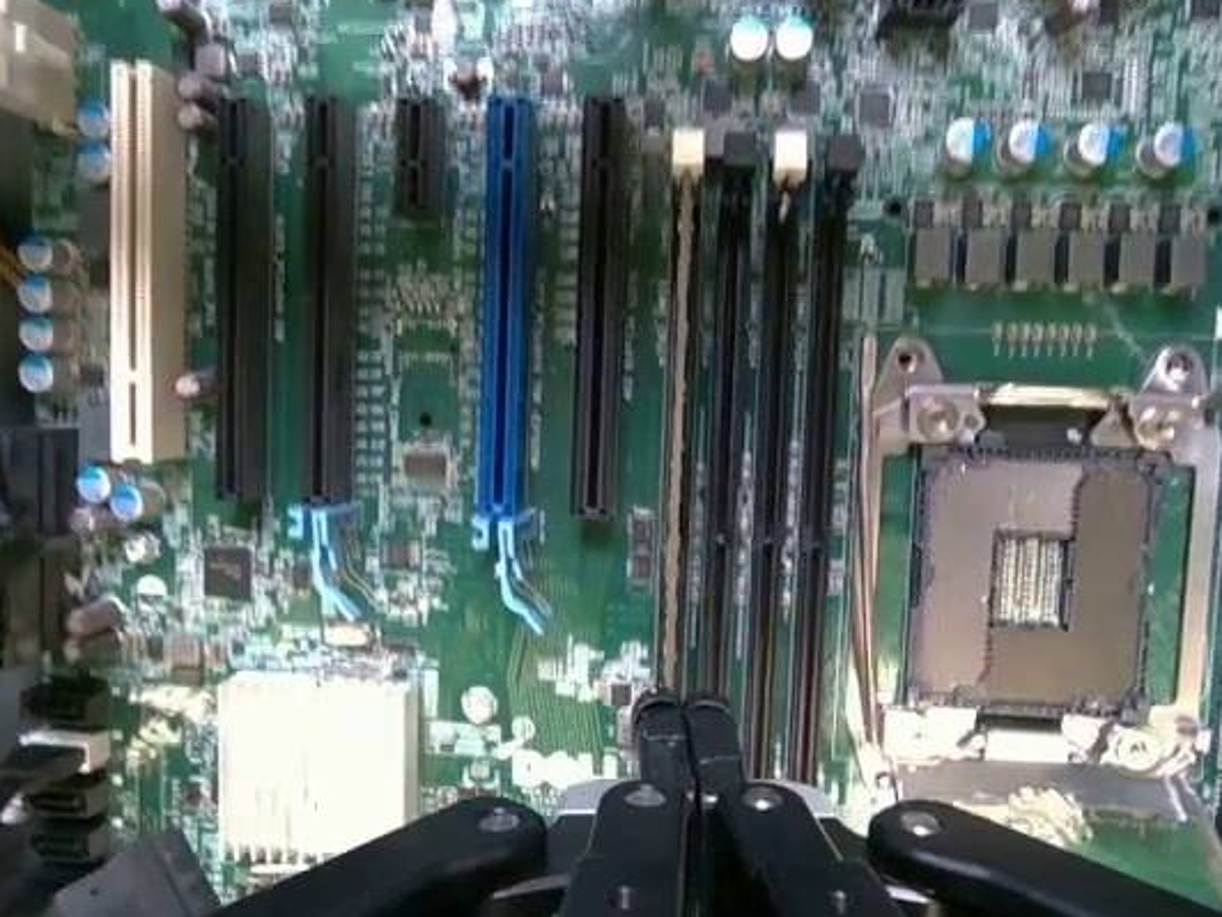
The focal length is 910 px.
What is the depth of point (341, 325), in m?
0.205
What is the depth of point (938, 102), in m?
0.192
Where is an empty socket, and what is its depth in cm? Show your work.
Location: (1043, 578)
Opposite edges: (1021, 710), (1041, 451)
Span in pixels = √((1041 - 1021)² + (710 - 451)²) = 260 px
Actual span ≈ 5.7 cm
Depth = focal length · actual span / span in pixels = 910 · 5.7 / 260 = 19.9 cm
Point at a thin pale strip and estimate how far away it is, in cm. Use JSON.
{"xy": [676, 357], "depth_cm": 19.7}
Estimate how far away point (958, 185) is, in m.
0.192
